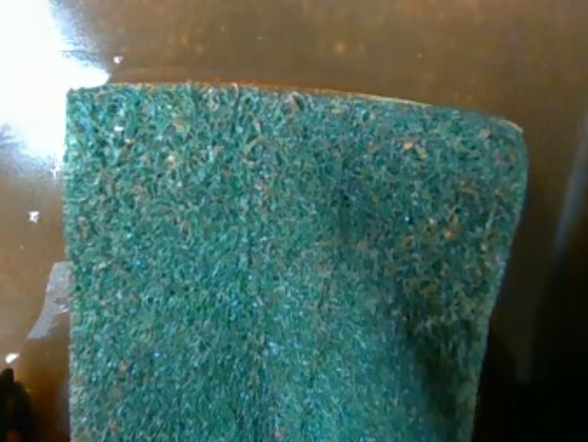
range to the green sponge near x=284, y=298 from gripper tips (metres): 0.029
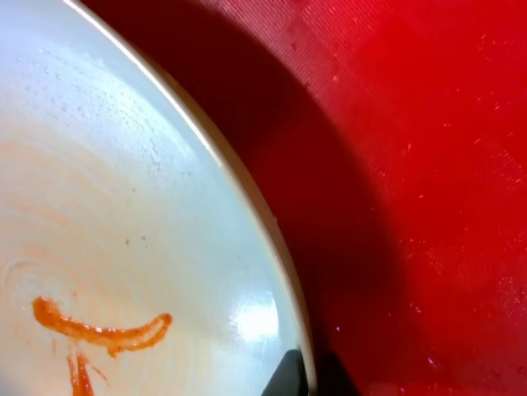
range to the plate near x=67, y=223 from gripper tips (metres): 0.073
